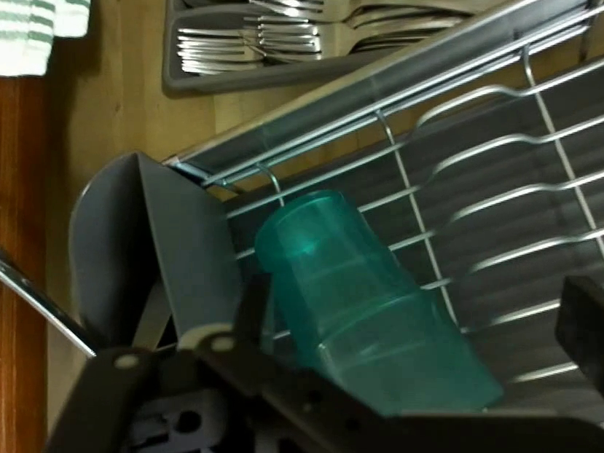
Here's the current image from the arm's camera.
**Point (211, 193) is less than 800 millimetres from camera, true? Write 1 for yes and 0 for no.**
1

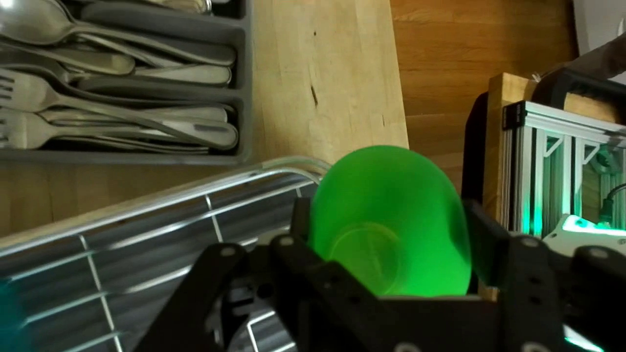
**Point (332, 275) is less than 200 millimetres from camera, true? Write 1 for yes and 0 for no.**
1

